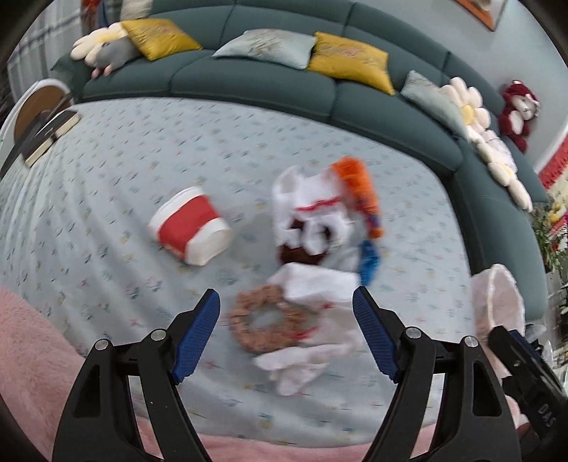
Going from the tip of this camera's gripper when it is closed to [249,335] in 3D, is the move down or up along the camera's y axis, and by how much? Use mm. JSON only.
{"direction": "down", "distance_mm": 70}

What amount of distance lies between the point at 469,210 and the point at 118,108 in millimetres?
1292

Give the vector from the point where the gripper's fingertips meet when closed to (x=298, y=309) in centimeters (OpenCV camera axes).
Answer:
(1.5, 4.9, 9.3)

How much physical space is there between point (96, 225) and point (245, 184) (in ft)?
0.788

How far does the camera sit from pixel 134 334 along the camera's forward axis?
0.179 m

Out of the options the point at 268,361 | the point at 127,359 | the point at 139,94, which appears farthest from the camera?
the point at 139,94

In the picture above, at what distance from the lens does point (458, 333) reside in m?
0.246

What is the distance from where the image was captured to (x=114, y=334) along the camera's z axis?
0.561 feet

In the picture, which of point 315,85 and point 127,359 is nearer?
point 127,359

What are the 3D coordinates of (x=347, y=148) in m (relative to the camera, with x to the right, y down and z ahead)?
(0.131, -0.174, 0.426)

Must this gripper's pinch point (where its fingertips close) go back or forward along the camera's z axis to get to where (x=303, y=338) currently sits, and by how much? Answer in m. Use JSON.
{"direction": "forward", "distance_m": 0.061}

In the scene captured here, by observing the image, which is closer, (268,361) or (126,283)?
(268,361)

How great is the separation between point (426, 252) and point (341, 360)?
235 millimetres

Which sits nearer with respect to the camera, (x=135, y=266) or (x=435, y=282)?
(x=135, y=266)

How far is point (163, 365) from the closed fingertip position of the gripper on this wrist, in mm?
85

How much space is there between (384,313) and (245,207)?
243 millimetres

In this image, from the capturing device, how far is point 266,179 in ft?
1.093

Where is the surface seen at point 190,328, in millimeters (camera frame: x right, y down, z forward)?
(-39, 40, 79)

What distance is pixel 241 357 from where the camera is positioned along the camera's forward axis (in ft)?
0.641

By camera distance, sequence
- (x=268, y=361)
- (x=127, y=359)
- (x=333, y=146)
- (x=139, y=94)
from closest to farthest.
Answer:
1. (x=127, y=359)
2. (x=268, y=361)
3. (x=333, y=146)
4. (x=139, y=94)

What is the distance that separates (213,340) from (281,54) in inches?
40.77

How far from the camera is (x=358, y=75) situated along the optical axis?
78.7 centimetres

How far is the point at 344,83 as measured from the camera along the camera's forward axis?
0.811 m

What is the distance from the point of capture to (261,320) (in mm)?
221

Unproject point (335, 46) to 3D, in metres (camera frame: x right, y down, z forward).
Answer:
(0.260, -0.943, 0.802)

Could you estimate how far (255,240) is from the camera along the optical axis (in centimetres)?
27.3

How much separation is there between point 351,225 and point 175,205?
0.690 ft
